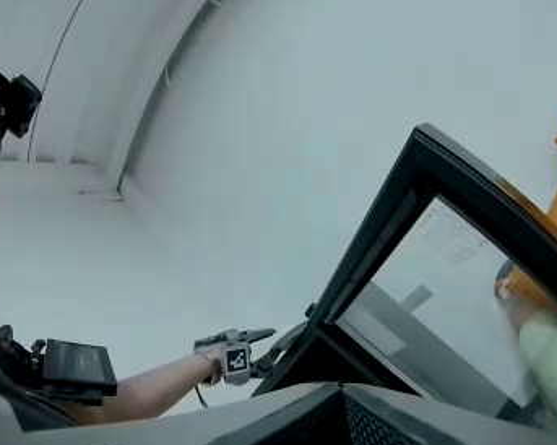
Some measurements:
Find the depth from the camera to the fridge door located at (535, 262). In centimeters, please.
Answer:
12.0 cm
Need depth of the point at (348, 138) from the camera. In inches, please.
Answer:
39.2 in
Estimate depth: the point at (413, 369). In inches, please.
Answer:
12.6 in
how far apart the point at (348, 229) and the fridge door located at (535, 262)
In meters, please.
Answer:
0.877 m
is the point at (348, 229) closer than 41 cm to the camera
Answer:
no
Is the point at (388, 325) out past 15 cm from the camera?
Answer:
yes
